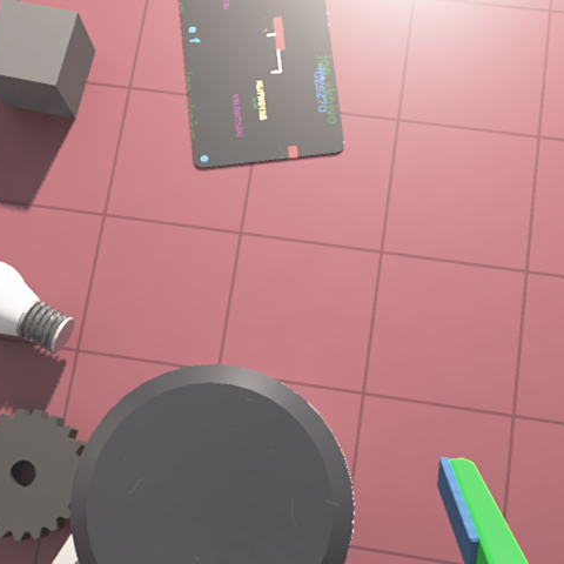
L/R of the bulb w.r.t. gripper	left
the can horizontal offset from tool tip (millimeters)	6 right
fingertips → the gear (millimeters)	172
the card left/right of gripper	right
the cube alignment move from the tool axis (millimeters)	53 left, 23 up
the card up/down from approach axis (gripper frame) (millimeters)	11 up
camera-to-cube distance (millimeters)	302
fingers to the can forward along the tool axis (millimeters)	24
